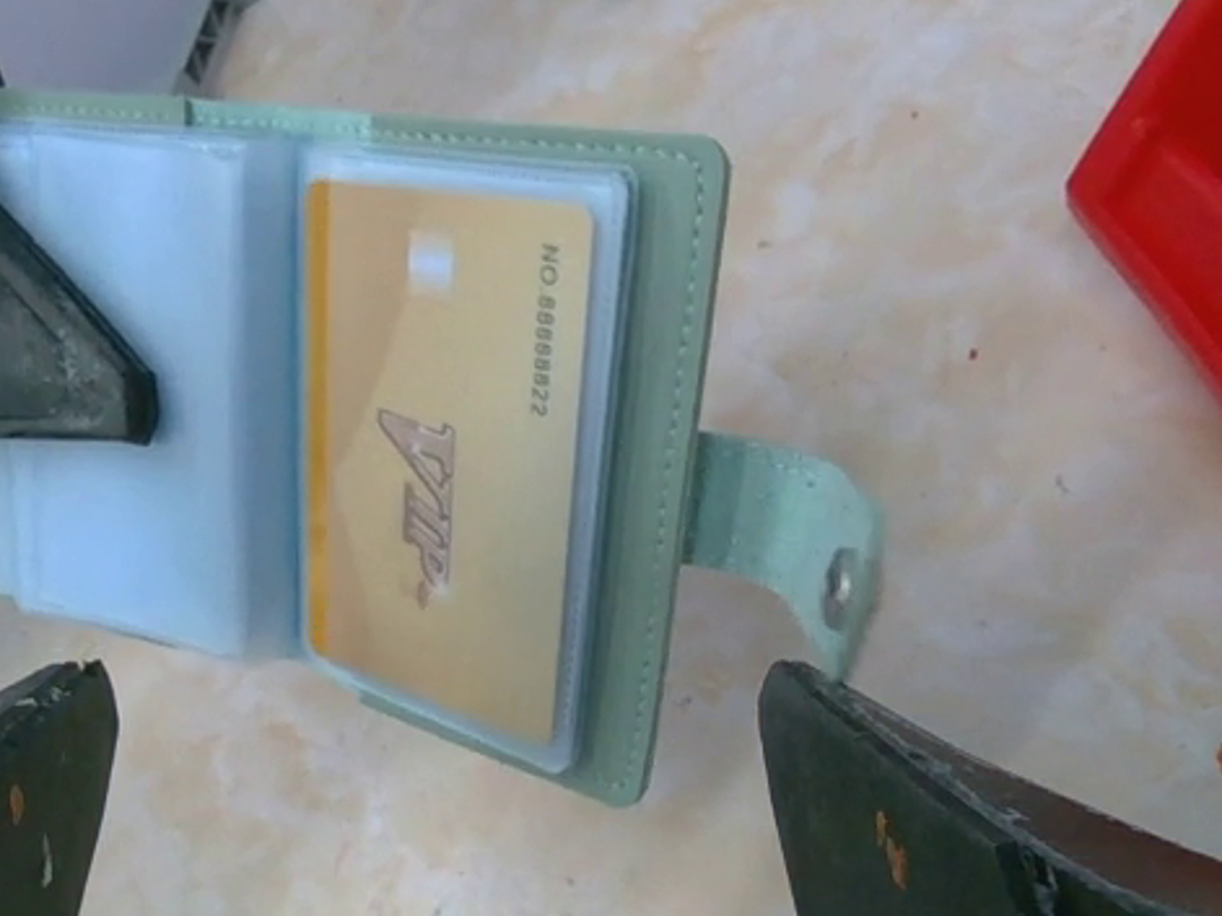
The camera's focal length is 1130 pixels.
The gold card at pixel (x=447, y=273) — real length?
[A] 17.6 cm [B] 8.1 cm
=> [B]
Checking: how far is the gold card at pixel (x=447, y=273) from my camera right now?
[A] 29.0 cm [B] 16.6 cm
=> [B]
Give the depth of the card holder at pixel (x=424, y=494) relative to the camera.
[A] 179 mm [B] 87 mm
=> [A]
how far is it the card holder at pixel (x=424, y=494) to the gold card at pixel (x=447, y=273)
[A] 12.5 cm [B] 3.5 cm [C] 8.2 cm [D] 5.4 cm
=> [B]
